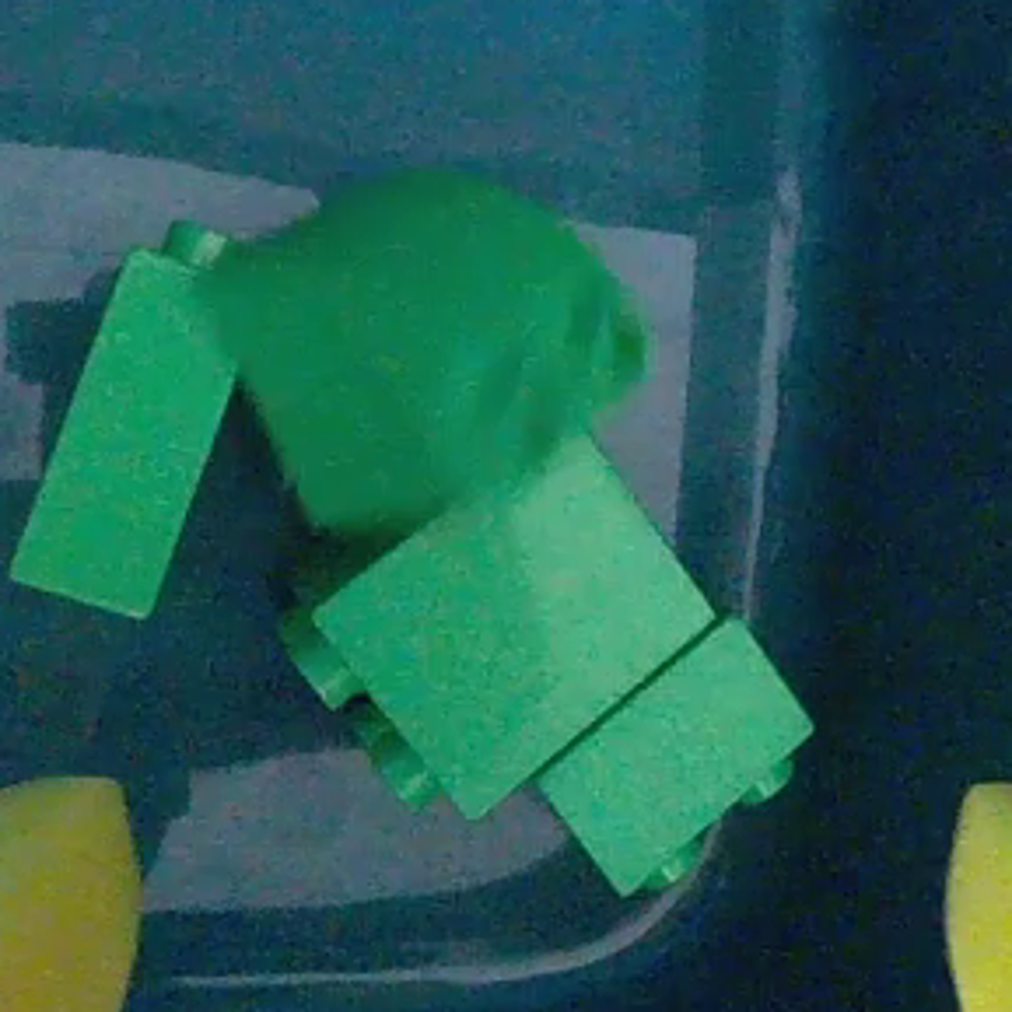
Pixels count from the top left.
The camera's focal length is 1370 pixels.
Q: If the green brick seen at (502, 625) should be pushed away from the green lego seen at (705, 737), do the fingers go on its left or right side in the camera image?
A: Right.
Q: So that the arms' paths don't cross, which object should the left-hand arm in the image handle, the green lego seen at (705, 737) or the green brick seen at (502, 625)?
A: The green brick.
